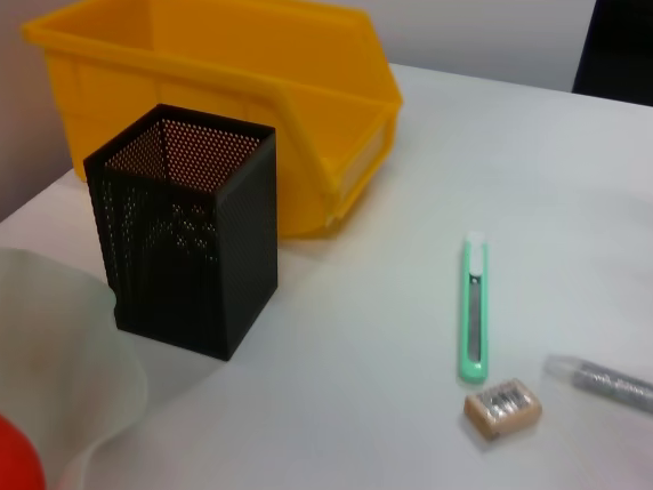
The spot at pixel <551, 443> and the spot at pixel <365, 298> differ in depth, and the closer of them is the spot at pixel <551, 443>.
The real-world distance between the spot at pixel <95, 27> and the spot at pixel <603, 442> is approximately 16 inches.
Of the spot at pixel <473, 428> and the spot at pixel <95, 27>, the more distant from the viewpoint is the spot at pixel <95, 27>.
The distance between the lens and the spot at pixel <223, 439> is 13 inches.
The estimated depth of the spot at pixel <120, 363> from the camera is 12 inches.
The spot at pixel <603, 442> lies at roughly 14 inches from the camera.
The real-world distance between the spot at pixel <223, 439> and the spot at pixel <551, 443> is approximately 6 inches.
